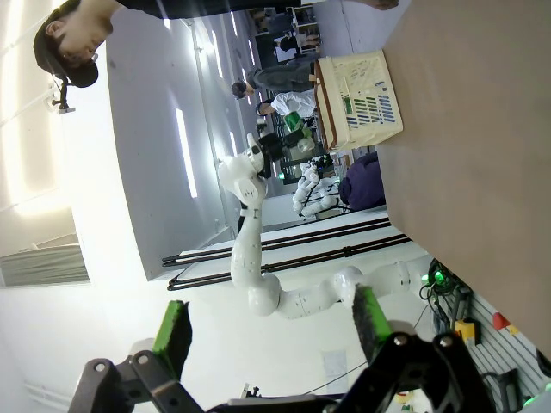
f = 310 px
estimated depth of the point at <157, 278>:
8 feet
estimated depth of the point at <443, 280>:
3 feet
estimated depth of the point at <274, 325>:
6 feet
estimated depth of the point at <372, 36>:
8 feet
estimated depth of the point at <301, 328>:
6 feet
estimated depth of the point at <97, 278>:
8 feet
the point at <238, 21> z distance from camera:
21 feet
range the point at <274, 325> to the point at <157, 278>:
4 feet
